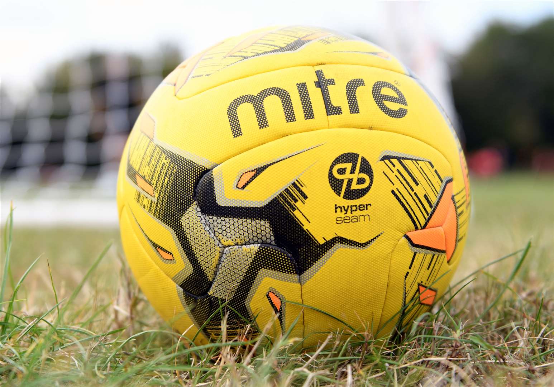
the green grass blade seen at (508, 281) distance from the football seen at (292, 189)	17cm.
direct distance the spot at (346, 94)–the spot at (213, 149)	9cm.
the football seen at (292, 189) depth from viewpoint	45cm.
